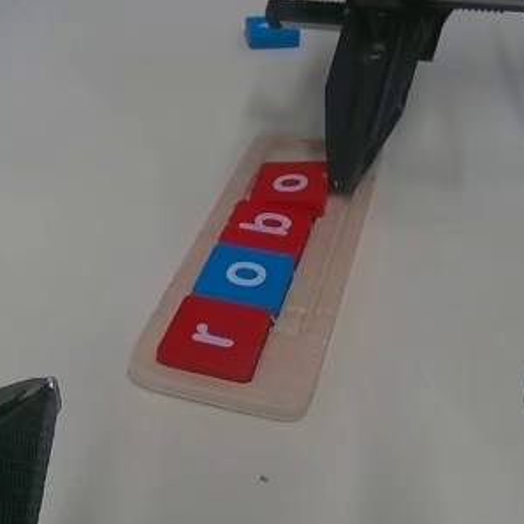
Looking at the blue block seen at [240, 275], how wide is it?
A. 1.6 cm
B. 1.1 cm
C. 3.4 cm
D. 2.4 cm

C

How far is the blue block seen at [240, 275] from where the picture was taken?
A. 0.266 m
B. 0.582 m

A

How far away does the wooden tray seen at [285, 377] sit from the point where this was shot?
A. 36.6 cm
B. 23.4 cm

B

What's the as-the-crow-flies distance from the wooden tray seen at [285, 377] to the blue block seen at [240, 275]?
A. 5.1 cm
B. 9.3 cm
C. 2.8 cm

A

